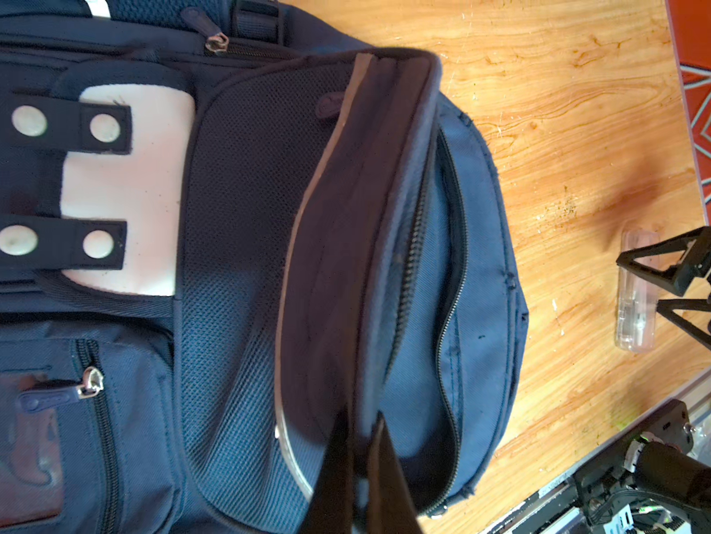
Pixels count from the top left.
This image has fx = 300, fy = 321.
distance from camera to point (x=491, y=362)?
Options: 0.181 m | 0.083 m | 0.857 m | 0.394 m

0.181 m

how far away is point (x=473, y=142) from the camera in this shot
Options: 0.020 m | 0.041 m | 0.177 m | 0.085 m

0.177 m

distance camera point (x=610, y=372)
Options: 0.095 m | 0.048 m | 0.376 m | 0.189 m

0.376 m

